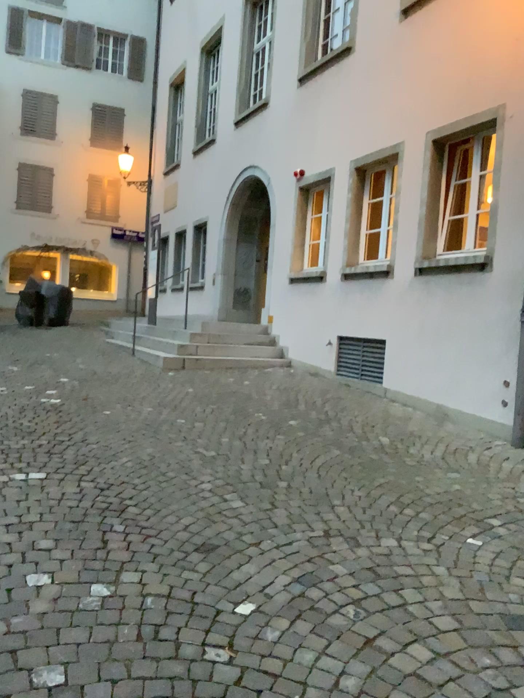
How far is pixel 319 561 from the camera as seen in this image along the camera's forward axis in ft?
9.20

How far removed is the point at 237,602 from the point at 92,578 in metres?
0.63

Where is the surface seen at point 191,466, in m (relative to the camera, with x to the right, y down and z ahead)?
(-0.48, 0.87, 4.03)

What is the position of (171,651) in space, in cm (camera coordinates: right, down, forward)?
(-31, 110, 205)

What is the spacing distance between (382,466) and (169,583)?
222cm

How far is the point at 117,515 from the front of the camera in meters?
3.13

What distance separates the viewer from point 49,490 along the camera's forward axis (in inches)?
132

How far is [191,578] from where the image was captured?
8.40 feet

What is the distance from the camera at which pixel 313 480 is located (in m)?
3.93

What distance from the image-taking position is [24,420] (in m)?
4.73

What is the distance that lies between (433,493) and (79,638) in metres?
2.49

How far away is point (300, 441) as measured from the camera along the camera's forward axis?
475cm

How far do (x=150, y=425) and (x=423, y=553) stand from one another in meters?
2.64

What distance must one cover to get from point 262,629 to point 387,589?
669 millimetres

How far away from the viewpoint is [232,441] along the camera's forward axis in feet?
15.2

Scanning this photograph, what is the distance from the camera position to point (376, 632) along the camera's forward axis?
7.45 ft

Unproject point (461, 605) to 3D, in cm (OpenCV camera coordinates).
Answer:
(86, 113, 250)
